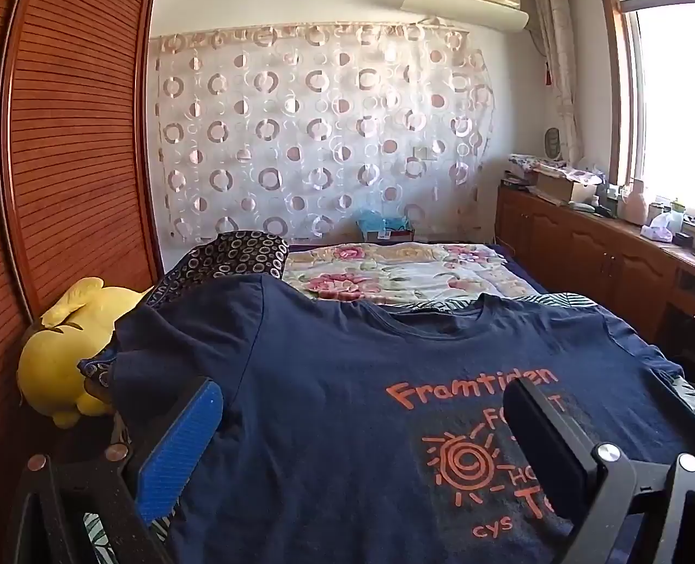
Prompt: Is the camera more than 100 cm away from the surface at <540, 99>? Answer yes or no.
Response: Yes.

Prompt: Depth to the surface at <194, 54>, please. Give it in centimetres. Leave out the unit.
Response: 163.5

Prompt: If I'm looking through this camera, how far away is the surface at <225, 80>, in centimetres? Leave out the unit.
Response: 173.9

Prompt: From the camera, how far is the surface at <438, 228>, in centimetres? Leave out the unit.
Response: 225.0

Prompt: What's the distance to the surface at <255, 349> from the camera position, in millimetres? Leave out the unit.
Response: 307

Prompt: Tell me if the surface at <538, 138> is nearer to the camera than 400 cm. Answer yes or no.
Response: Yes.

